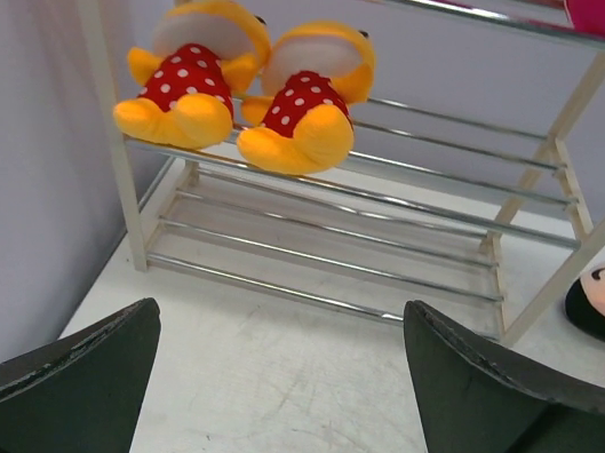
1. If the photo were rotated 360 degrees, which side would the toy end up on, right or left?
left
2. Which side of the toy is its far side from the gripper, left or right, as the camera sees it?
left
